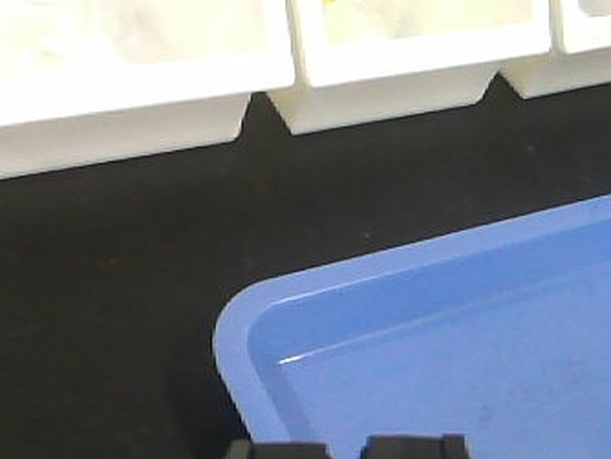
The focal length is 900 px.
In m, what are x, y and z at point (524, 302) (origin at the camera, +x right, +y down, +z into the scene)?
(0.107, 0.036, 0.438)

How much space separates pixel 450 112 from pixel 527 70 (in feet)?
0.184

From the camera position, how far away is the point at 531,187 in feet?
1.665

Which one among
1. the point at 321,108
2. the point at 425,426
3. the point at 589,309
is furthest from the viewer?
the point at 321,108

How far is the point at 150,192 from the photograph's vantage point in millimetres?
449

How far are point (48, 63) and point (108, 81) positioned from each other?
0.343 feet

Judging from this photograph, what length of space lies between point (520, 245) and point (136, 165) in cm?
19.4

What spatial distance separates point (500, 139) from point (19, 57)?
269mm

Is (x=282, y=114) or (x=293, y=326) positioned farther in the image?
(x=282, y=114)

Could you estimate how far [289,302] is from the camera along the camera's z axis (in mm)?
376

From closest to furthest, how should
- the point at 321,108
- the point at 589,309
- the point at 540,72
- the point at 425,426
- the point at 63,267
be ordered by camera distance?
the point at 425,426 → the point at 63,267 → the point at 589,309 → the point at 321,108 → the point at 540,72

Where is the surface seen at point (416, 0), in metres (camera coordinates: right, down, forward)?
(0.067, -0.138, 0.554)

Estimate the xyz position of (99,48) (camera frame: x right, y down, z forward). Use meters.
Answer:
(-0.112, -0.099, 0.508)

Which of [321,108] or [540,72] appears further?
[540,72]

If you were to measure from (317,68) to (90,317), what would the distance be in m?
0.158

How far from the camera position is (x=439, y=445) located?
10.9cm

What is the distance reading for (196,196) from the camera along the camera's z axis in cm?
45.3

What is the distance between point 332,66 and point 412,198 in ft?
0.281

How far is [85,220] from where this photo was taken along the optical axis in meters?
0.429

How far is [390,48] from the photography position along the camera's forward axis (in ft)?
1.504

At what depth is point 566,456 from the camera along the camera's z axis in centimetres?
38.2

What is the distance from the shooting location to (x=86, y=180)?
1.465 ft

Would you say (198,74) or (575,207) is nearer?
(198,74)
